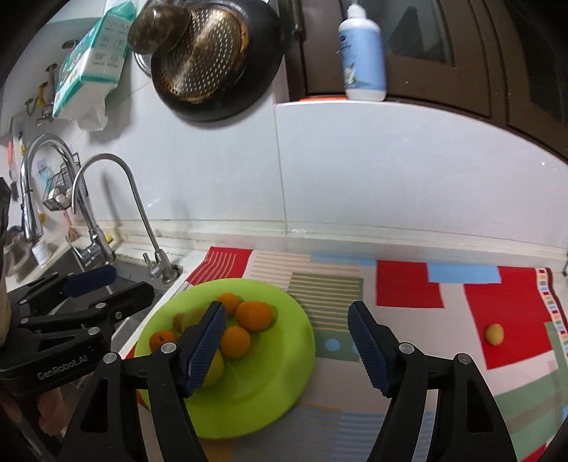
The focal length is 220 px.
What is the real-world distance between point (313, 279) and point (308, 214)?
0.335 feet

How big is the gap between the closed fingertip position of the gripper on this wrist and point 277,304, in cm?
14.8

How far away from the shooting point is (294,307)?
26.0cm

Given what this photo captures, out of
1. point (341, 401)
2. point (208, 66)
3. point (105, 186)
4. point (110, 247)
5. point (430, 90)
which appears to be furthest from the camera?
point (110, 247)

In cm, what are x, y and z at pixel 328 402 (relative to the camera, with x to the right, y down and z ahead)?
(4.0, 15.4, 17.1)

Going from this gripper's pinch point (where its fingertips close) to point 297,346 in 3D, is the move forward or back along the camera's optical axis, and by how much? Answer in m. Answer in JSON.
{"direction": "forward", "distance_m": 0.088}

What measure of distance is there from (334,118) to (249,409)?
350 mm

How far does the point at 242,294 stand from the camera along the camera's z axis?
29.3 centimetres

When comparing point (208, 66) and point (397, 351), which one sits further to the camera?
point (208, 66)

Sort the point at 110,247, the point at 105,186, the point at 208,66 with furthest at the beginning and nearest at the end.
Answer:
1. the point at 110,247
2. the point at 105,186
3. the point at 208,66

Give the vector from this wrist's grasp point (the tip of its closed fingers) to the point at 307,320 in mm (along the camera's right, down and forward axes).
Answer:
(22, 51, 111)

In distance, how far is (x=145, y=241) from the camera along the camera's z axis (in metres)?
0.47

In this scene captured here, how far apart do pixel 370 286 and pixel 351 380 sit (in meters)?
0.14

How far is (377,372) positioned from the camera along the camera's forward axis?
0.07m

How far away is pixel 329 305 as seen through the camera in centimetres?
28.1

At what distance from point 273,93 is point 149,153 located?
0.924 ft

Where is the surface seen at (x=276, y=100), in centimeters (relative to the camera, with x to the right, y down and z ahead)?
(-1.5, -20.4, 26.1)

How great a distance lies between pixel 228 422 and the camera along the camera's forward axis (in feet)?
0.48

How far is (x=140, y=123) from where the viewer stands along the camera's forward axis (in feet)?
1.04

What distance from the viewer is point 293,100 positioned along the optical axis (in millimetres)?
303

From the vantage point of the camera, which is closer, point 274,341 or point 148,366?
point 148,366

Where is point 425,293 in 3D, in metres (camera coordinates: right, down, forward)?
(0.201, 0.072, 0.268)

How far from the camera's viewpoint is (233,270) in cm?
35.6

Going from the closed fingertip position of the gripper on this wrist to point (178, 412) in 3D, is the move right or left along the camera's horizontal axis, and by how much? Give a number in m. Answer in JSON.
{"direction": "left", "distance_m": 0.032}

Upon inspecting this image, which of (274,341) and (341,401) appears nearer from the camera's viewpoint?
(341,401)

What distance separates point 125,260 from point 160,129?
1.111 feet

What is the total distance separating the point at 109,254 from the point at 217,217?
1.197ft
